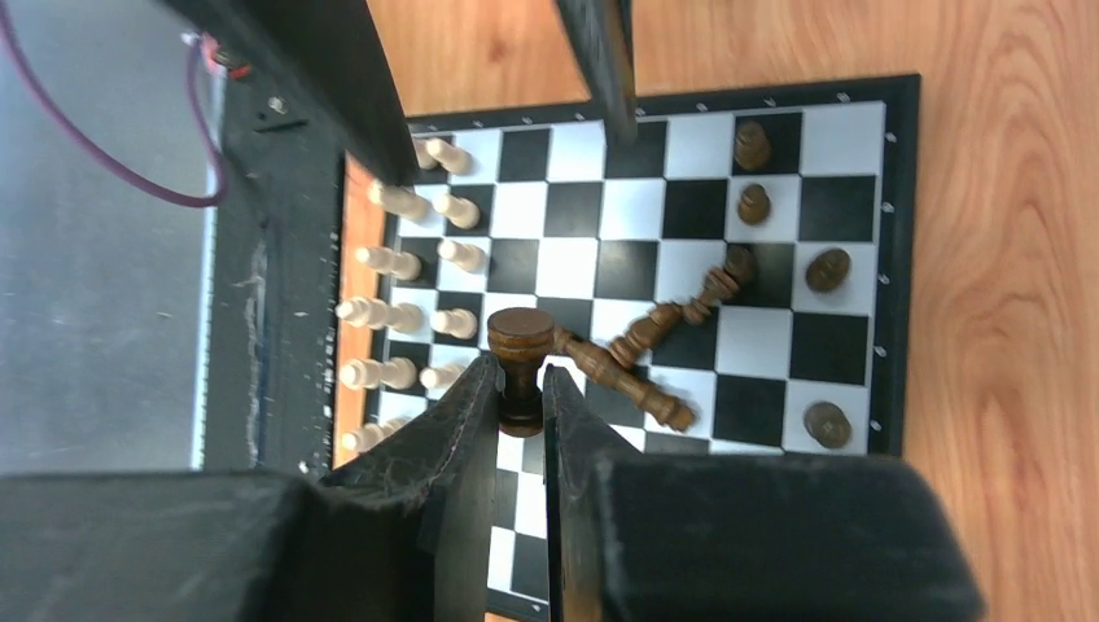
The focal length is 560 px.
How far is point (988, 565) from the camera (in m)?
0.231
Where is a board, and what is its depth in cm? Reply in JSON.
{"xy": [608, 226], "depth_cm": 29.1}
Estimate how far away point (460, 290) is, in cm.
32.1
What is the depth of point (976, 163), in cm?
24.5
